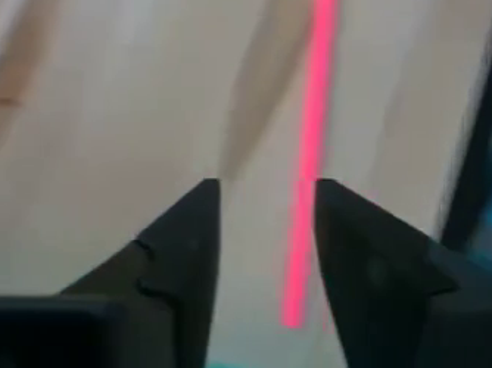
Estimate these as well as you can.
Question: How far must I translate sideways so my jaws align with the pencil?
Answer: Roughly 2.5 cm right.

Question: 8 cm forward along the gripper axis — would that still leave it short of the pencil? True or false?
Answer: true

